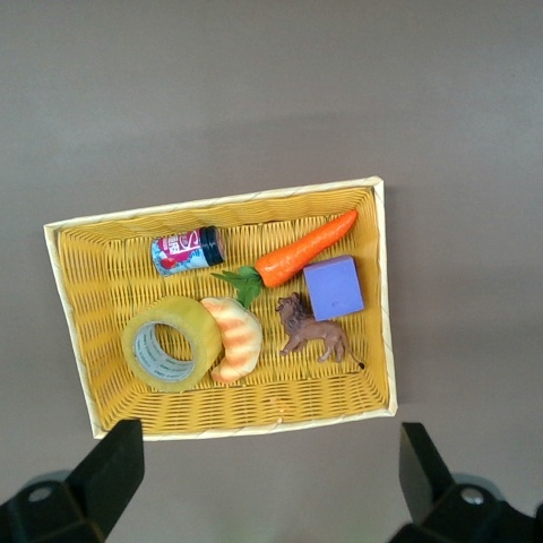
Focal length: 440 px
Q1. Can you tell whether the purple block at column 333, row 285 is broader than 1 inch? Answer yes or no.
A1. yes

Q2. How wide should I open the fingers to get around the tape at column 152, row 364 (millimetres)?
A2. About 120 millimetres, judging by the image.

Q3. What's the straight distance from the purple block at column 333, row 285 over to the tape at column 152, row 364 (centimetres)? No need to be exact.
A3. Estimated: 25 centimetres.

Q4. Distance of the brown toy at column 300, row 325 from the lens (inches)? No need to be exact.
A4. It's 22 inches away.

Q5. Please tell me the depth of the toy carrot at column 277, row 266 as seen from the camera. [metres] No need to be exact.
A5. It's roughly 0.53 metres from the lens.

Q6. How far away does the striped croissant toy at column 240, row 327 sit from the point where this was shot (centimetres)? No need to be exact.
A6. 55 centimetres or so.

